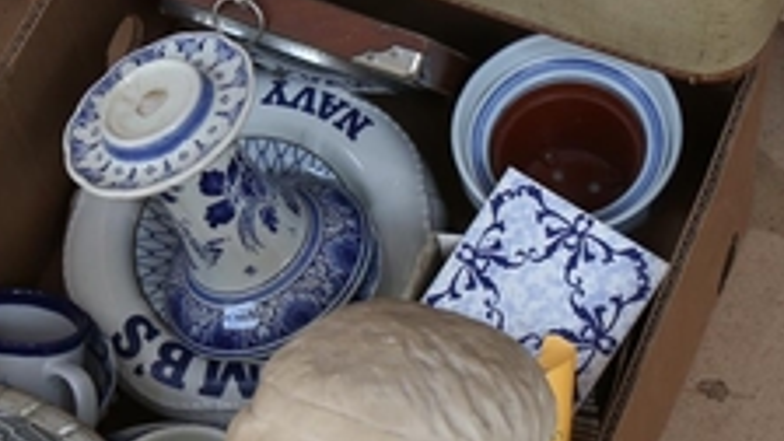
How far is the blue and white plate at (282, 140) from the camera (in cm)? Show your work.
Endpoints: (103, 338), (408, 137)
Real size ≈ 20.5 cm
Size in pixels = √((408 − 103)² + (338 − 137)²) = 365 px
Focal length ≈ 1910 px
Distance = focal length × real size / size in pixels = 1910 × 20.5 / 365 = 107.3 cm
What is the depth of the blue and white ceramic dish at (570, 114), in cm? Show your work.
Endpoints: (449, 132), (683, 132)
Real size ≈ 12.7 cm
Size in pixels = 683 − 449 = 234 px
Distance = focal length × real size / size in pixels = 1910 × 12.7 / 234 = 103.7 cm
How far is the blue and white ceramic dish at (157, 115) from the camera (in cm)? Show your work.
Endpoints: (66, 172), (252, 62)
Real size ≈ 10.8 cm
Size in pixels = √((252 − 66)² + (172 − 62)²) = 216 px
Distance = focal length × real size / size in pixels = 1910 × 10.8 / 216 = 95.5 cm
